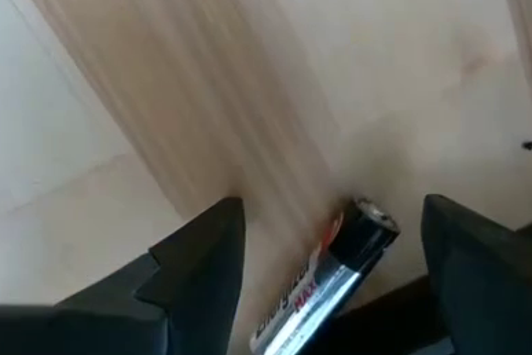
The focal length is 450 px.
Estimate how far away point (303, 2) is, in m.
0.085
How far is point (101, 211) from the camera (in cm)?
9.7
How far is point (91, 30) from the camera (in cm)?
8.2
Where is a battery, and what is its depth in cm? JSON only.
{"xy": [362, 231], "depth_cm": 9.6}
